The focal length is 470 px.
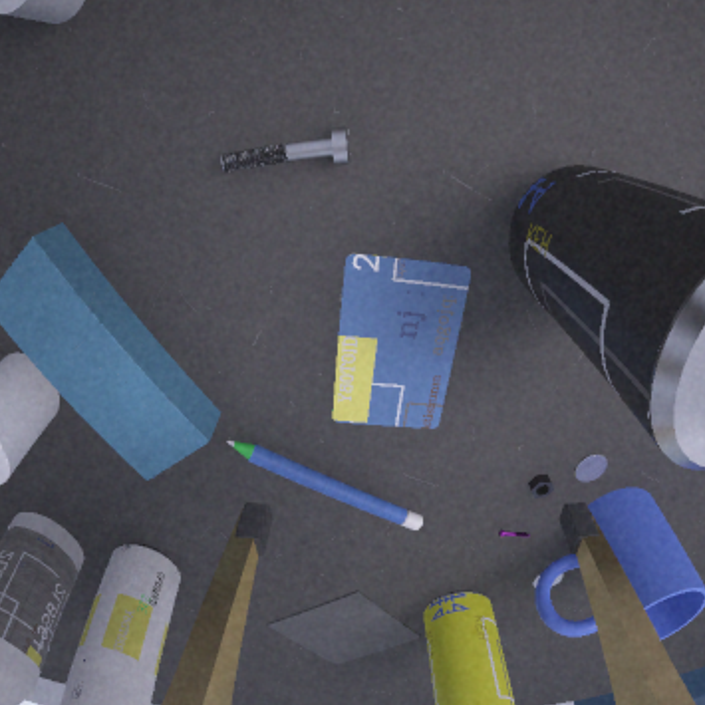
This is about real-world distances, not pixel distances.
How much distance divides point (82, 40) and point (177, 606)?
1.229 feet

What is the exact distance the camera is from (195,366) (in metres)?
0.219

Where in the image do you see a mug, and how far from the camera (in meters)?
[642,563], 0.207 meters

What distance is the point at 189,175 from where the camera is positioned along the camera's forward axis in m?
0.178

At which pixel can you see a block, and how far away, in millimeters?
(100, 354), 187 millimeters

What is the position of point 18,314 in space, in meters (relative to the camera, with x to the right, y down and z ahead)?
(-0.153, -0.022, 0.178)

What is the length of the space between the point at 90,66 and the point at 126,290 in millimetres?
105

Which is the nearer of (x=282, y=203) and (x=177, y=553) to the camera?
(x=282, y=203)

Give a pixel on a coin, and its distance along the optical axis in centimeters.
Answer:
(590, 467), 24.6 centimeters

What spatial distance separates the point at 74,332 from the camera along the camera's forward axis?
0.598ft

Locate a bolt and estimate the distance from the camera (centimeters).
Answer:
(292,151), 16.4 centimeters

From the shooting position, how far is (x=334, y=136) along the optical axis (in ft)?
0.522

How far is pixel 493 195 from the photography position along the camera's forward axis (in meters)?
0.181

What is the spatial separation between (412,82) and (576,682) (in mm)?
609

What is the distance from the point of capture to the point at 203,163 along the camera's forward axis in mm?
176

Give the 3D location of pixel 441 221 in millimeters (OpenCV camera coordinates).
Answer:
(36, -55, 187)

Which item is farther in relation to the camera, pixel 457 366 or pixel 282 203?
pixel 457 366

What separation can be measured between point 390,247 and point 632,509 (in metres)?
0.215

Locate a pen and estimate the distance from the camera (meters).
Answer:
[328,485], 0.242 meters

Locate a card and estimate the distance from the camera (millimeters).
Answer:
(398, 340), 211 millimeters

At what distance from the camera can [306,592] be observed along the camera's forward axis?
0.303 m

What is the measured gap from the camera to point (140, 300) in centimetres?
20.3

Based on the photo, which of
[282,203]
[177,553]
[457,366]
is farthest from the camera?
[177,553]
